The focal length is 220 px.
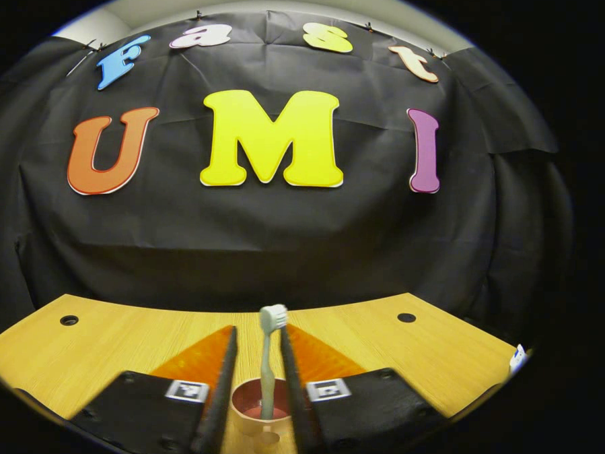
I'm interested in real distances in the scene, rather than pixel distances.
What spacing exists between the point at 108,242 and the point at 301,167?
0.524 metres

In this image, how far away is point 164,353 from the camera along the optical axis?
252 millimetres

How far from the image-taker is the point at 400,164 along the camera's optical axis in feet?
1.813

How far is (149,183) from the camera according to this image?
0.403 metres

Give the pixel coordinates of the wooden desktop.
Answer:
(116, 340)

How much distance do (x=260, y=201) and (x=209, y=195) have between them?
118 mm

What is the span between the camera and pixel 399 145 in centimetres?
55.1

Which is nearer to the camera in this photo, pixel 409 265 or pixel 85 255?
pixel 85 255

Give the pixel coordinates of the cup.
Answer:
(254, 411)

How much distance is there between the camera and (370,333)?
400 mm

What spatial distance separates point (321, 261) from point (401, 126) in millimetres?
526

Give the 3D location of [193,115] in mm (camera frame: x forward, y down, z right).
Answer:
(427, -330, -258)

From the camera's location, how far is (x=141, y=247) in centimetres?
39.6

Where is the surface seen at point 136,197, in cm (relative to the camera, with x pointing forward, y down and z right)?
(39.2, -8.6, -38.4)

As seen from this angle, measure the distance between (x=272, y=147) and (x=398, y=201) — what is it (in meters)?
0.369

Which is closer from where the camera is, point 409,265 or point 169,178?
point 169,178

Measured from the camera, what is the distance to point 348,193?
524 mm

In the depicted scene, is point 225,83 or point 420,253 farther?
point 420,253

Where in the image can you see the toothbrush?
[267,386]

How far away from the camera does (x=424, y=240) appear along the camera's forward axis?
1.930 feet
